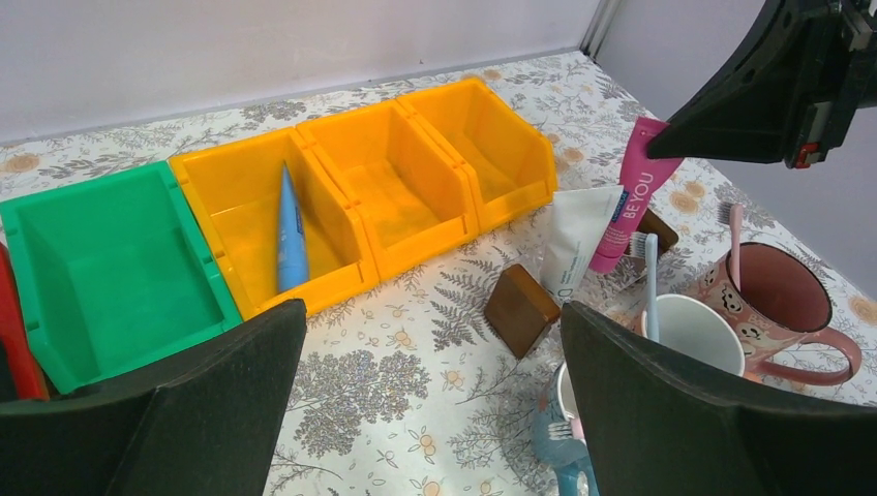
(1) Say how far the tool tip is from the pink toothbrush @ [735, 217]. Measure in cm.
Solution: around 32.5 centimeters
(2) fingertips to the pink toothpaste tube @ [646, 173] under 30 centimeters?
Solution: yes
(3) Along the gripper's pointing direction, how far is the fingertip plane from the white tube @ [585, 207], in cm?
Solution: around 14.5 centimeters
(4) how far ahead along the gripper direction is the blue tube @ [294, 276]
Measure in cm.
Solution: around 16.1 centimeters
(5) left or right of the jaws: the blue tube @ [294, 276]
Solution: left
